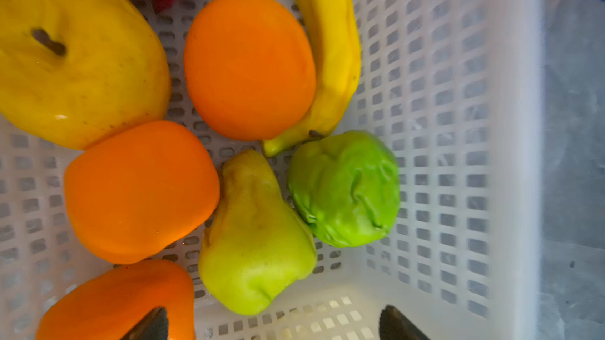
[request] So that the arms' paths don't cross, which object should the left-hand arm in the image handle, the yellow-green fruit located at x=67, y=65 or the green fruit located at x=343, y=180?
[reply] the yellow-green fruit
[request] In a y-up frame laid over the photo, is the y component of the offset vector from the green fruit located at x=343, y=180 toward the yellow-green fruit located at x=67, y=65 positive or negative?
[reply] positive
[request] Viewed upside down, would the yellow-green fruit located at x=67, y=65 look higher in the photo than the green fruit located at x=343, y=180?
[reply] no
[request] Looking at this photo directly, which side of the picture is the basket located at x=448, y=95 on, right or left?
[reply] right
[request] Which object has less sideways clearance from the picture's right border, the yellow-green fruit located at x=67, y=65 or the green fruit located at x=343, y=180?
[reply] the green fruit
